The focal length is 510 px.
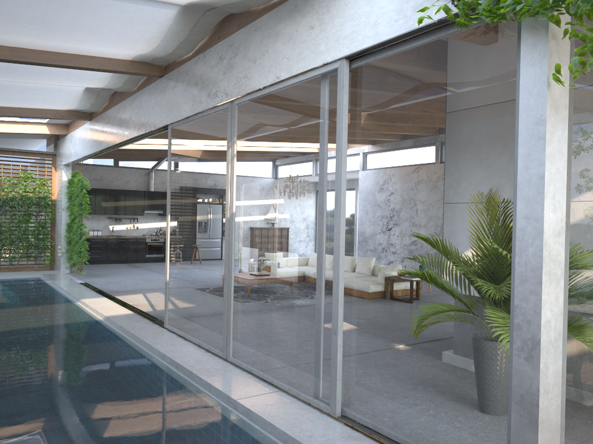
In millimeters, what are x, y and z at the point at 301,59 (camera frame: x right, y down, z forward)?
(41, -1369, 4327)

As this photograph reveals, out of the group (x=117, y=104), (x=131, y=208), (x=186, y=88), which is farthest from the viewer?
(x=131, y=208)

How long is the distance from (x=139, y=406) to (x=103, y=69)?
443 cm

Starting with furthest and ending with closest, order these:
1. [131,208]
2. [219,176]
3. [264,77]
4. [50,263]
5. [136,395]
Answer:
[131,208]
[50,263]
[219,176]
[264,77]
[136,395]

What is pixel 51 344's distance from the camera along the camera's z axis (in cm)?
612

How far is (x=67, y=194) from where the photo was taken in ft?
41.5

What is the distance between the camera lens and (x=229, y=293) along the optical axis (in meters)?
5.37

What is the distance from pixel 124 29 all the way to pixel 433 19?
3775 millimetres

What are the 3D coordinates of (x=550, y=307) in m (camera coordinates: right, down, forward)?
(1.29, 0.43, 2.61)

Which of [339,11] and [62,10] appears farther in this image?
[62,10]

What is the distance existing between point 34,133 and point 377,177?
11.0 metres

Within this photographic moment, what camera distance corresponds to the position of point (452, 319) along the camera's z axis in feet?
10.3

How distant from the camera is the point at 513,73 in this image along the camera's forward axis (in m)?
2.82

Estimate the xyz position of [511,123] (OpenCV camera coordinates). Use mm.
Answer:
(1183, -543, 2823)

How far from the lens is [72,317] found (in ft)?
25.5

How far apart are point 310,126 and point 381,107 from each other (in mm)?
750

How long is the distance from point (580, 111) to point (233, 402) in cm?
331

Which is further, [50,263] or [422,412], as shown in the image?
[50,263]

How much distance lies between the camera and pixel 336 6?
395 centimetres

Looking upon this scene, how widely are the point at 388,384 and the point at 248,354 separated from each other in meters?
1.84

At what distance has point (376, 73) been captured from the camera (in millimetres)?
3715

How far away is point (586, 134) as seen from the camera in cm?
290

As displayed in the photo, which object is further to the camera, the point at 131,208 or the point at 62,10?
the point at 131,208
